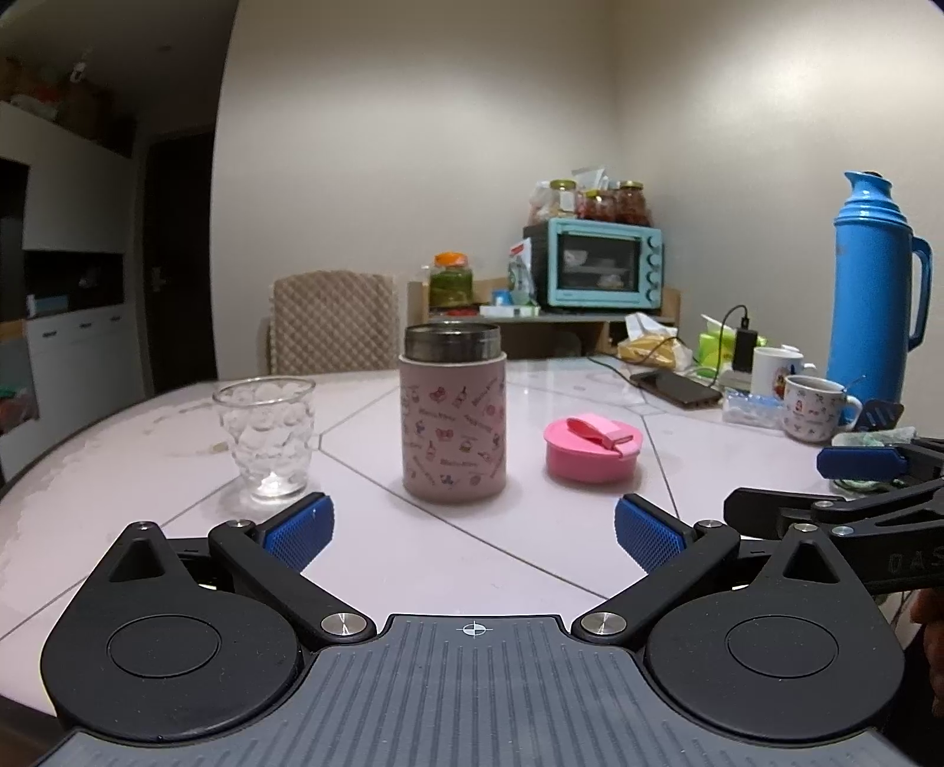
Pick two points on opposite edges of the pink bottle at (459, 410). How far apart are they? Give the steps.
Actual size ≈ 7.8 cm
Edge pixels: (401, 412), (506, 409)
Apparent size = √((506 - 401)² + (412 - 409)²) = 105 px
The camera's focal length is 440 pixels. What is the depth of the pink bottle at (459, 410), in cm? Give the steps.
Distance = focal length · actual size / apparent size = 440 · 7.8 / 105 = 32.7 cm
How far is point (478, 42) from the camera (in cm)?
133.2
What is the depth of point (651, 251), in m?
1.38
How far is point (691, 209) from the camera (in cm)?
123.2
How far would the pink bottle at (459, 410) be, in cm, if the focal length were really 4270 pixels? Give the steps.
Distance = focal length · actual size / apparent size = 4270 · 7.8 / 105 = 317.2 cm
